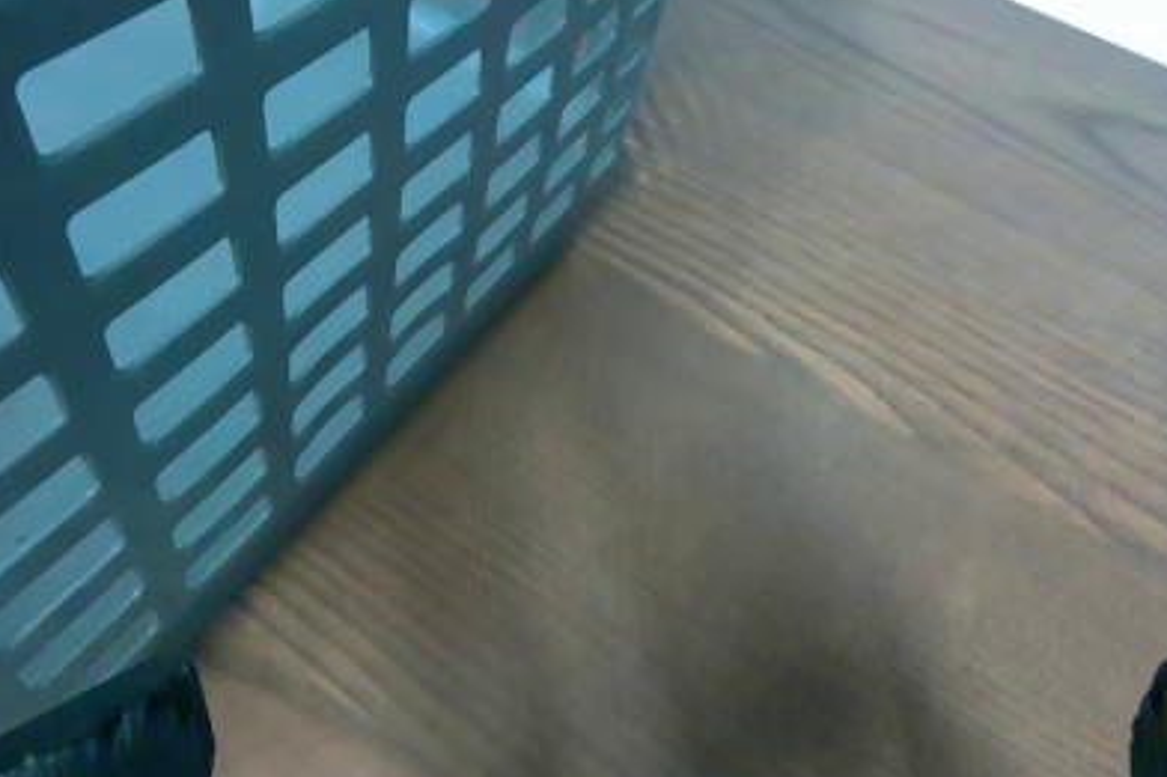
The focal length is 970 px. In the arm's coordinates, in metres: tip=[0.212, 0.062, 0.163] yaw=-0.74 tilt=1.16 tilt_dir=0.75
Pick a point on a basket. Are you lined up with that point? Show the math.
Basket: at (171, 96)
Where the gripper would land if lowered vertically: below the image
Offset right in the image ≈ -0.069 m
Offset up in the image ≈ 0.077 m
Image right, in the arm's axes = (cos(yaw), sin(yaw)) = (cos(-0.74), sin(-0.74)) = (0.738, -0.674)
Image up, in the arm's axes = (-sin(yaw), cos(yaw)) = (0.674, 0.738)
Move = offset right * image right + offset up * image up = -0.069 * (0.738, -0.674) + 0.077 * (0.674, 0.738) = (0.001, 0.103) m
Target = tip + move = (0.212, 0.062) + (0.001, 0.103) = (0.213, 0.165) m
Distance to move = sqrt(0.001^2 + 0.103^2) = 0.103 m
Lined up (within 0.02 m)? 0.103 >= 0.02, so no
